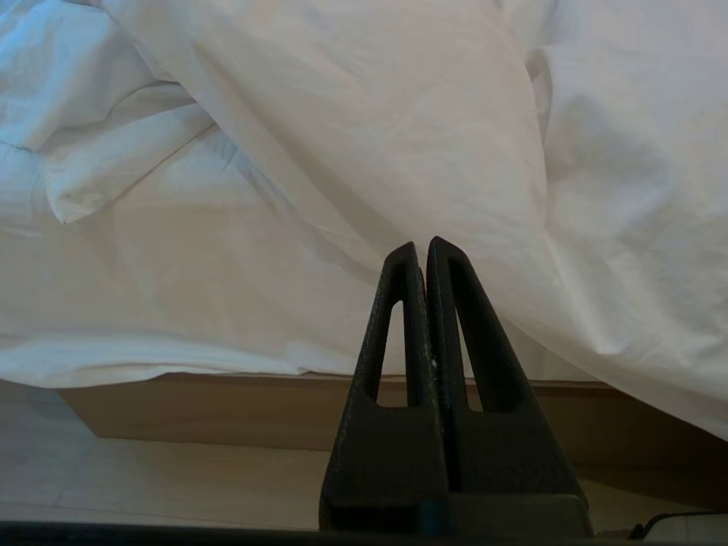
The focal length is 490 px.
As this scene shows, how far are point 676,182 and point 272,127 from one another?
29.0cm

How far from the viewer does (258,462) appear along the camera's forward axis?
0.83 metres

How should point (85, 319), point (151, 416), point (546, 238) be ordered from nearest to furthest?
point (546, 238), point (85, 319), point (151, 416)

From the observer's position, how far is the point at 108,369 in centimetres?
60.8

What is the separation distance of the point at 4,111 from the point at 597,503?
0.90m

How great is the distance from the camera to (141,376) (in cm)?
59.8

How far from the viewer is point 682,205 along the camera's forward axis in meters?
0.32

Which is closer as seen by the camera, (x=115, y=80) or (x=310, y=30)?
(x=310, y=30)

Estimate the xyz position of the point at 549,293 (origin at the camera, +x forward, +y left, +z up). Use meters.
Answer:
(0.328, -0.127, -0.014)

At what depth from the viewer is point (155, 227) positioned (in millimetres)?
505

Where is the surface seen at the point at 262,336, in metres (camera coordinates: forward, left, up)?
(0.561, 0.115, -0.072)

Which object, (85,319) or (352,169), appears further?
(85,319)

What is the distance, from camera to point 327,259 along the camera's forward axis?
47.2cm

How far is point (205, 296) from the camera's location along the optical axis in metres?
0.55

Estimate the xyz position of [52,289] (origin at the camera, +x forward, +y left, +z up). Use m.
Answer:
(0.587, 0.367, -0.019)

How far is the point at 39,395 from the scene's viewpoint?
3.287ft

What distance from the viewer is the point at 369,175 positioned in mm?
343

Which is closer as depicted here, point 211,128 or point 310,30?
point 310,30

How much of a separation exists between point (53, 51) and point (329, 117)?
0.36 m

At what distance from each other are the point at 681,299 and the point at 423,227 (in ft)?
0.61

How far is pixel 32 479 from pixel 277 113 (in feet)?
2.92

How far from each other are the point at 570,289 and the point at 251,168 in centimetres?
29.9

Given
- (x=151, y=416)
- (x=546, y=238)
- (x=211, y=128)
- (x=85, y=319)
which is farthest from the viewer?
(x=151, y=416)
